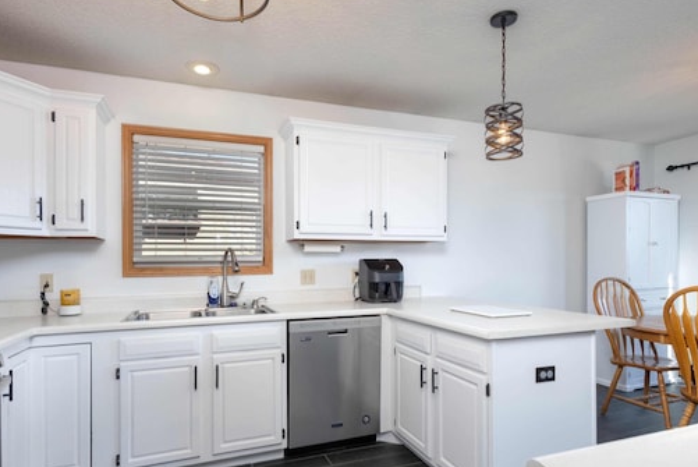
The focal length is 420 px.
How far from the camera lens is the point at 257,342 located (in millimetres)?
2413

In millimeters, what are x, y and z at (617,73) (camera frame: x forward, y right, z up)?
(2852, 1784, 1056)

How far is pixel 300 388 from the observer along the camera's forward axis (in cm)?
249

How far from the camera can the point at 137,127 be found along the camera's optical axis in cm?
280

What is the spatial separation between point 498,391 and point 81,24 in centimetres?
274

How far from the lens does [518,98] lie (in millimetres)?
3268

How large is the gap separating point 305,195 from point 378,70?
946mm

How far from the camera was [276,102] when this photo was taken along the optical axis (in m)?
3.18

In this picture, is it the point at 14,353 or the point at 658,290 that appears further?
the point at 658,290

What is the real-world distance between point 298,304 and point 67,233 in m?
1.49

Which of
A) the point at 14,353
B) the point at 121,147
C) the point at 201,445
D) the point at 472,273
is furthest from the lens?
the point at 472,273

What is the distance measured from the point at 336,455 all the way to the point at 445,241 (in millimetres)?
1893

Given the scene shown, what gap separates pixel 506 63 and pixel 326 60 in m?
1.13

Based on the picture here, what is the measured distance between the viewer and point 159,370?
2201 mm

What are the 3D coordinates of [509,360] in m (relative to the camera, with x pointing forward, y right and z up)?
(1.86, 0.72, -0.58)

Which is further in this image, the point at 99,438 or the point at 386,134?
the point at 386,134

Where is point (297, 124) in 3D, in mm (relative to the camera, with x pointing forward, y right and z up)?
(2859, -350, 731)

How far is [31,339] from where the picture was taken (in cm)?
198

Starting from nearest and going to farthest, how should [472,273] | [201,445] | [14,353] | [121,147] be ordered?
1. [14,353]
2. [201,445]
3. [121,147]
4. [472,273]

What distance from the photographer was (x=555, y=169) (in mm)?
4133

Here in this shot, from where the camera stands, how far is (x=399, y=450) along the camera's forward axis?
2.59m

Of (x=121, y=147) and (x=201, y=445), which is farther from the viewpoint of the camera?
(x=121, y=147)

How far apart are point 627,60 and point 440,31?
1.28 meters
